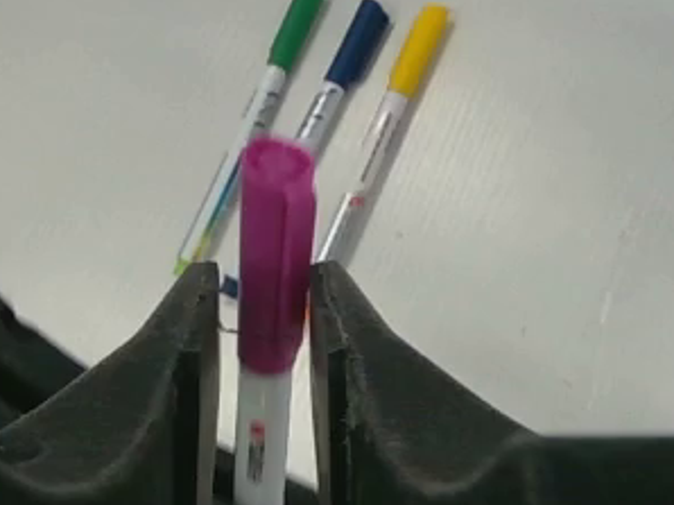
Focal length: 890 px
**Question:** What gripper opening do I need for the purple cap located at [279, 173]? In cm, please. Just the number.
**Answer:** 1.1

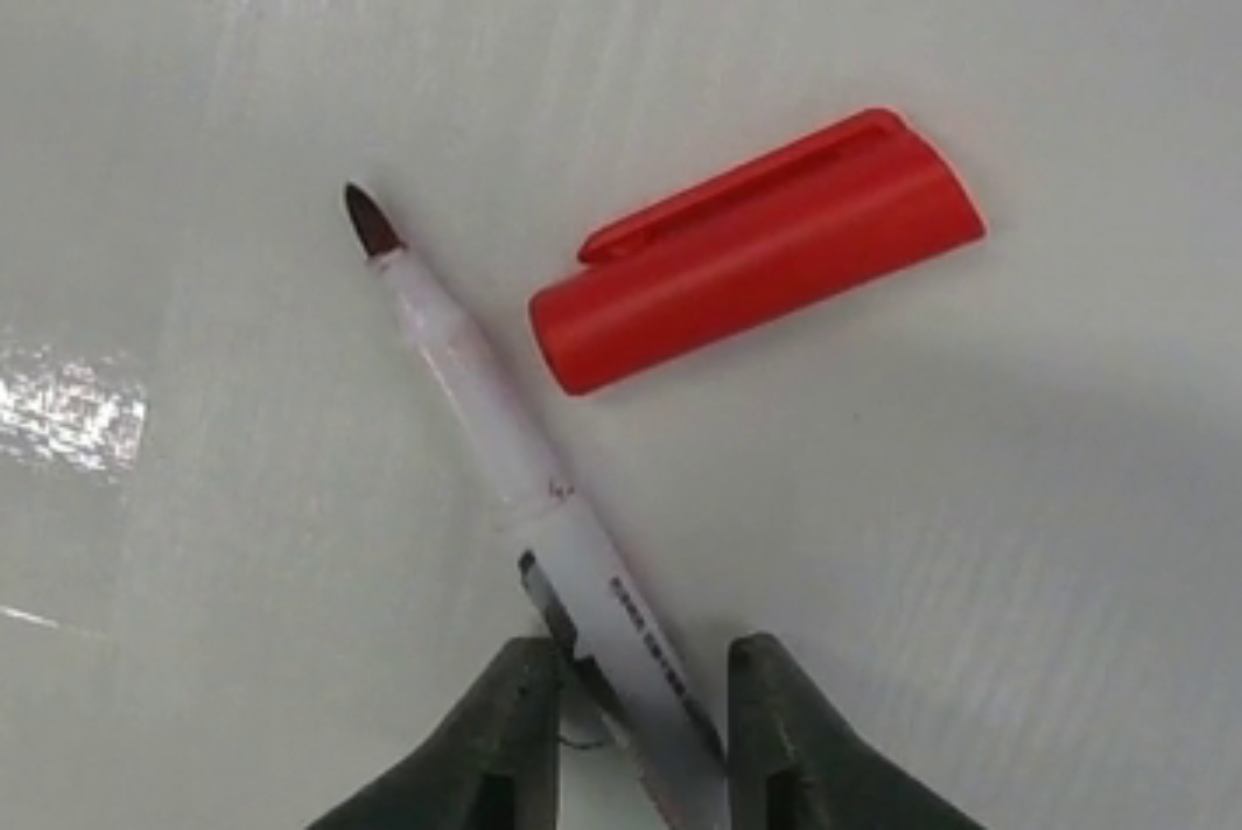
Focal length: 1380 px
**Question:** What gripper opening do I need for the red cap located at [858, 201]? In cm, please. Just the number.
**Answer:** 1.4

